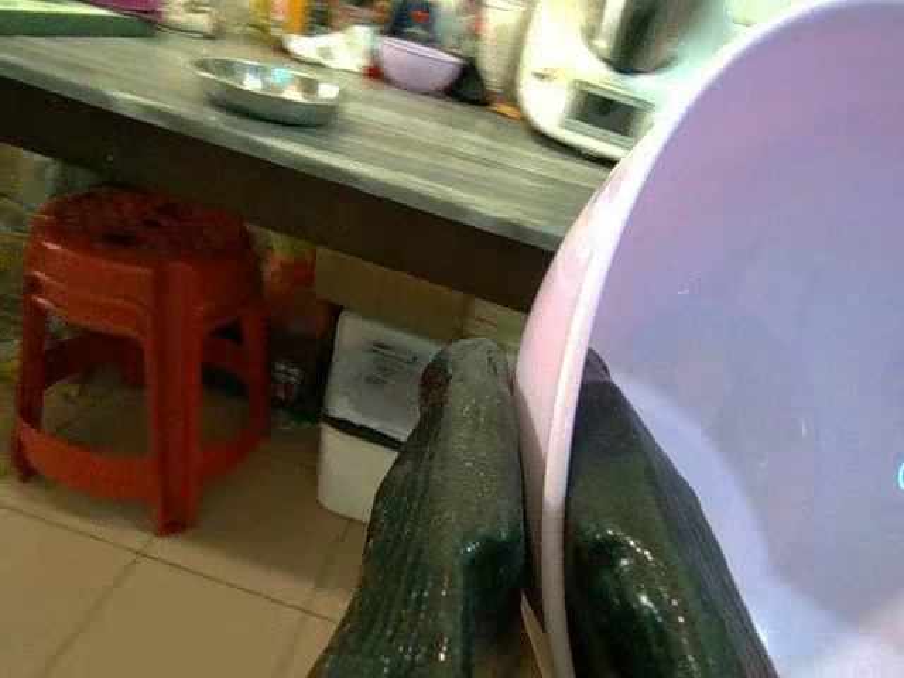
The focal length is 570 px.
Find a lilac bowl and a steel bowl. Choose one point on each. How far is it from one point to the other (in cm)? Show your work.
Lilac bowl: at (421, 69), depth ≈ 93.1 cm
Steel bowl: at (259, 95), depth ≈ 54.4 cm
Gap in the image plane ≈ 24.0 cm
Depth gap = 93.1 − 54.4 = 38.7 cm
Distance = √(gap in the image plane² + depth gap²) = √(24.0² + 38.7²) = 45.5 cm
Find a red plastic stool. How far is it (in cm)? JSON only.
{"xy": [151, 271], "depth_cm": 80.7}
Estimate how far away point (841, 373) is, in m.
0.132
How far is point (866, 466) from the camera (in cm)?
13.4
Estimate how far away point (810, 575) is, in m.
0.133
